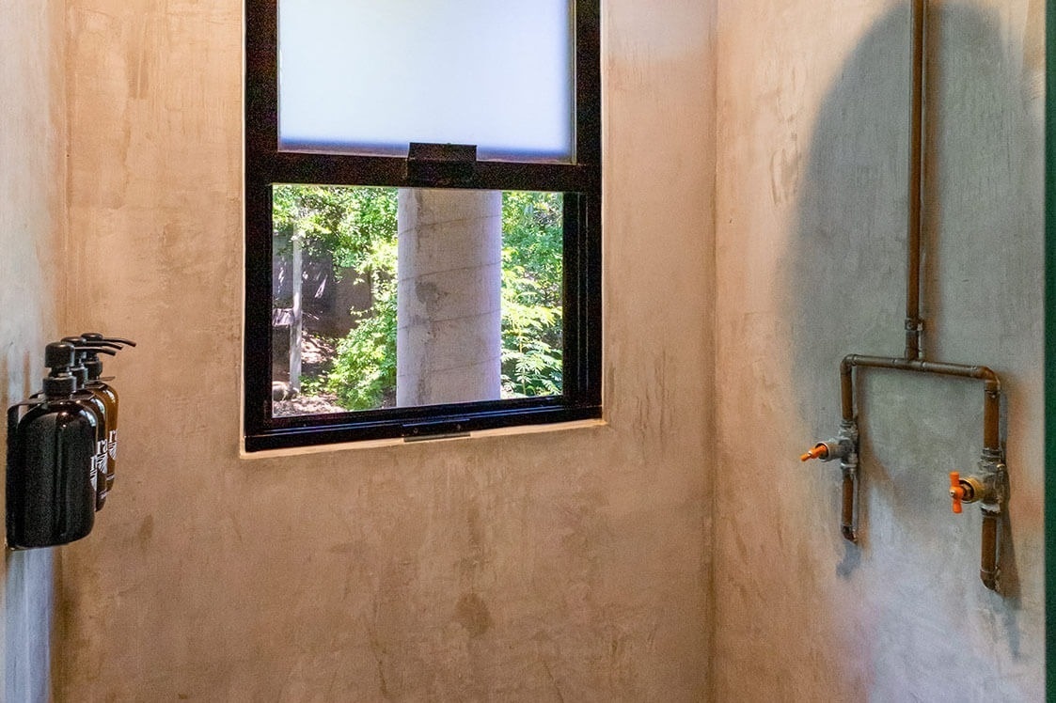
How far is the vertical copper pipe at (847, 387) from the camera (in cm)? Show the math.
Edge pixels: (848, 355), (846, 421)
Actual span ≈ 14.7 cm
Apparent span = √((848 − 846)² + (421 − 355)²) = 66 px
Focal length ≈ 650 px
Depth = focal length × actual span ÷ apparent span = 650 × 14.7 ÷ 66 = 144.8 cm
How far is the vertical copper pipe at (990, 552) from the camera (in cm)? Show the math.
Edge pixels: (991, 515), (988, 588)
Actual span ≈ 12.9 cm
Apparent span = √((991 − 988)² + (588 − 515)²) = 73 px
Depth = focal length × actual span ÷ apparent span = 650 × 12.9 ÷ 73 = 114.9 cm
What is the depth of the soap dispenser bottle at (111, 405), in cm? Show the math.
Edge pixels: (129, 340), (107, 491)
Actual span ≈ 26.9 cm
Apparent span = √((129 − 107)² + (491 − 340)²) = 153 px
Depth = focal length × actual span ÷ apparent span = 650 × 26.9 ÷ 153 = 114.3 cm
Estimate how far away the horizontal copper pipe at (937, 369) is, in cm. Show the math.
Edge pixels: (841, 393), (1000, 410)
Actual span ≈ 28.1 cm
Apparent span = √((1000 − 841)² + (410 − 393)²) = 160 px
Depth = focal length × actual span ÷ apparent span = 650 × 28.1 ÷ 160 = 114.2 cm
